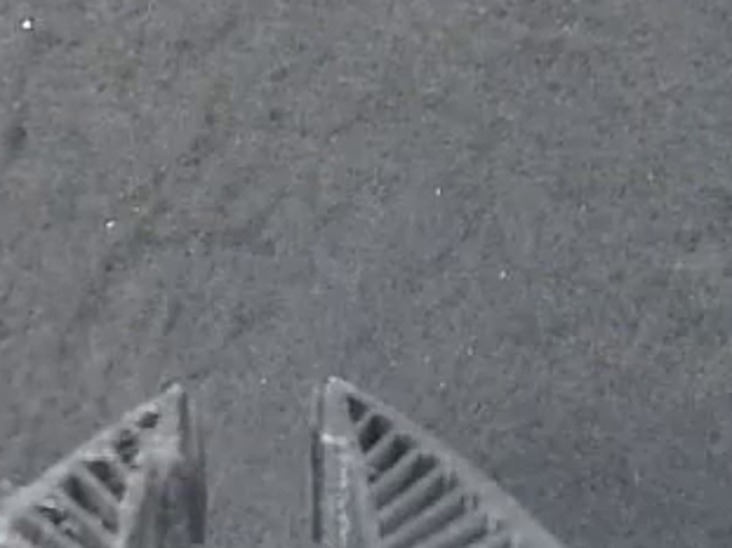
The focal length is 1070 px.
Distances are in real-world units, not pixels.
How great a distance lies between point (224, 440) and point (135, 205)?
0.05 meters

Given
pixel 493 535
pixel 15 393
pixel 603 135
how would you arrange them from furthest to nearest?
pixel 603 135
pixel 15 393
pixel 493 535

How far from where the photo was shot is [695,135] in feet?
0.65

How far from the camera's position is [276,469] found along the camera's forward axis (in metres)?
0.17

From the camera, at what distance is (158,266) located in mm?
185

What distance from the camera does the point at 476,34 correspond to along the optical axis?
0.20m

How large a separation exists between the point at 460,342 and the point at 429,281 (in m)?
0.01

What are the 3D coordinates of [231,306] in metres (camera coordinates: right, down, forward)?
(-0.023, 0.006, 0.184)

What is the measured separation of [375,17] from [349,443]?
4.32 inches

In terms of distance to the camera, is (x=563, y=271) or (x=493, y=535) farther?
(x=563, y=271)

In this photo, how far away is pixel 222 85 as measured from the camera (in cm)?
19.8

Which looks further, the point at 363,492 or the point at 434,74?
the point at 434,74

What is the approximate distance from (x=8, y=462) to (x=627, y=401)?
103mm

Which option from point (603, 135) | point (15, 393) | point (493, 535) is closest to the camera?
point (493, 535)

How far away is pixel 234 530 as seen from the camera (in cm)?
17.1

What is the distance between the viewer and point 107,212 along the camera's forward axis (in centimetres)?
18.8

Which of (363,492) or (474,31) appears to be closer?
(363,492)

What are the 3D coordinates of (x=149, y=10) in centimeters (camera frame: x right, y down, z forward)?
(-4.1, -5.0, 20.2)

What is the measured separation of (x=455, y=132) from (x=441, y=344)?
0.04 m

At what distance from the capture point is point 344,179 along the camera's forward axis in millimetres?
192

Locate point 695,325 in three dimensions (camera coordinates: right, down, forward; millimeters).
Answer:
(56, 9, 186)

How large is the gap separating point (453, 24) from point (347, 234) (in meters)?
0.05

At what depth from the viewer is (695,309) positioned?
0.614 ft
